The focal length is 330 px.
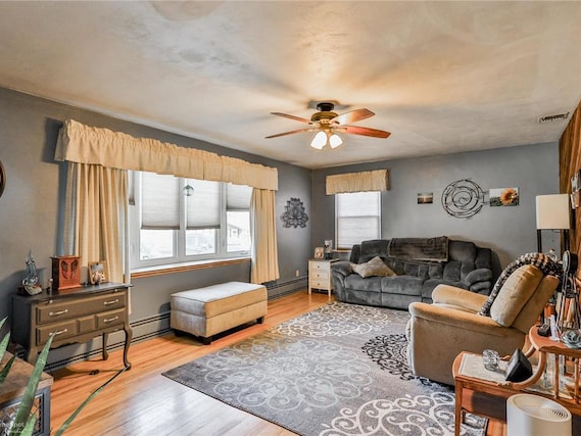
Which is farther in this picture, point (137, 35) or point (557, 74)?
point (557, 74)

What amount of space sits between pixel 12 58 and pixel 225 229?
10.3 feet

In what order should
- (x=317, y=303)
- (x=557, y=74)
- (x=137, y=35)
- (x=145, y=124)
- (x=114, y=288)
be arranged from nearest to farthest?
(x=137, y=35) → (x=557, y=74) → (x=114, y=288) → (x=145, y=124) → (x=317, y=303)

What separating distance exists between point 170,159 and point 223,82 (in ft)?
5.32

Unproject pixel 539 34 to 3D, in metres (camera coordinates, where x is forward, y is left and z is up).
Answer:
(1.99, -1.53, 1.13)

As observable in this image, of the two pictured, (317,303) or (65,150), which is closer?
(65,150)

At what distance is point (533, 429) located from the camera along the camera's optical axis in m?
1.38

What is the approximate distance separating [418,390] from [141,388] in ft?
7.24

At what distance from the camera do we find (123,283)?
351cm

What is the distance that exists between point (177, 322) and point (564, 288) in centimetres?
367

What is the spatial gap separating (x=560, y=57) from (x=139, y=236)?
14.0 feet

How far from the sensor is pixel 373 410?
2.32m

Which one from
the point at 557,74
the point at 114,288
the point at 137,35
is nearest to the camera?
the point at 137,35

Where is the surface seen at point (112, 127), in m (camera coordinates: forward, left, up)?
(3.56, 1.86, 0.95)

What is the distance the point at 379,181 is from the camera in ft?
19.6

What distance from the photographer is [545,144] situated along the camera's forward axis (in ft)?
15.4

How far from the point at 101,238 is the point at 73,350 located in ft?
3.54

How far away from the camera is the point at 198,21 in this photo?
191 centimetres

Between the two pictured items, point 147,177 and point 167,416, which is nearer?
point 167,416

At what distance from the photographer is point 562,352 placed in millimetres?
1635

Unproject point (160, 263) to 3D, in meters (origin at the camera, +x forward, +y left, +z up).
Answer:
(4.22, 1.62, -0.58)

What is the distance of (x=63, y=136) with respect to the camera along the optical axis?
311 centimetres

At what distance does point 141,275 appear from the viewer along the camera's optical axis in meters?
3.80
